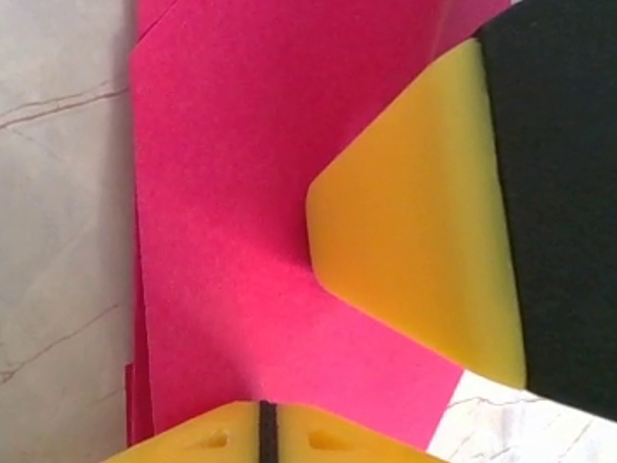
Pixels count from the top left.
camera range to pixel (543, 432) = 0.179 m
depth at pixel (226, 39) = 0.094 m
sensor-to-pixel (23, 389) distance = 0.082 m
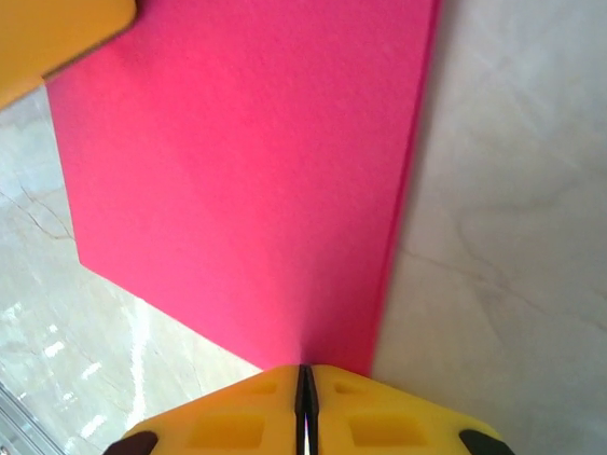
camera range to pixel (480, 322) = 0.066 m
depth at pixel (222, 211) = 0.087 m
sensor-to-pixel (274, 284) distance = 0.086 m
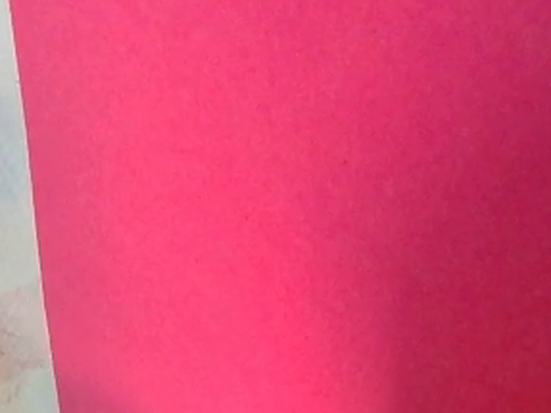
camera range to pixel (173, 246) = 0.109 m
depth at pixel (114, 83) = 0.105 m
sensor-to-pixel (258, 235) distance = 0.093 m
